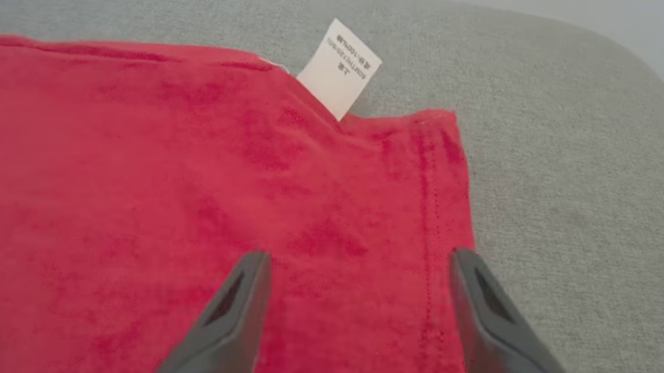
the jersey camera depth = 15.3 centimetres.
the white care tag measured width = 2.3 centimetres.
point-to-point distance the jersey–the white care tag = 10.4 centimetres.
